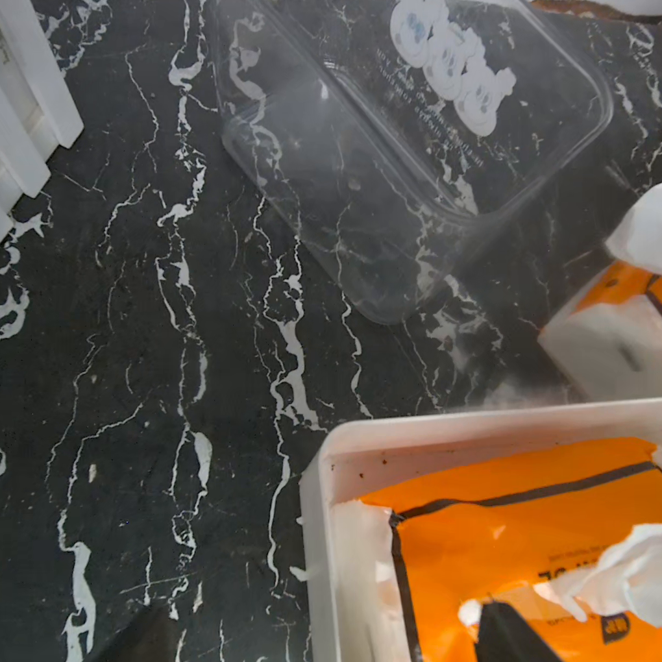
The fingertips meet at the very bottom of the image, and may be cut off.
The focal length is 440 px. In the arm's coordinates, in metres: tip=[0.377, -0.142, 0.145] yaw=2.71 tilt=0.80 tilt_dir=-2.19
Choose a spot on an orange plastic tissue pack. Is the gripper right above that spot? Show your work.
Orange plastic tissue pack: pixel (530, 533)
Going straight down, the gripper lands at: (281, 571)
Error right in the image ≈ 0.088 m
Error up in the image ≈ 0.017 m
Image right, in the arm's axes = (cos(yaw), sin(yaw)) = (cos(2.71), sin(2.71)) = (-0.908, 0.418)
Image up, in the arm's axes = (-sin(yaw), cos(yaw)) = (-0.418, -0.908)
Move = error right × image right + error up × image up = 0.088 × (-0.908, 0.418) + 0.017 × (-0.418, -0.908) = (-0.087, 0.021) m
New position = tip + move = (0.377, -0.142) + (-0.087, 0.021) = (0.290, -0.121) m
Length of the move = √((-0.087)² + 0.021²) = 0.089 m
Lined up (within 0.02 m)? 0.089 ≥ 0.02, so no
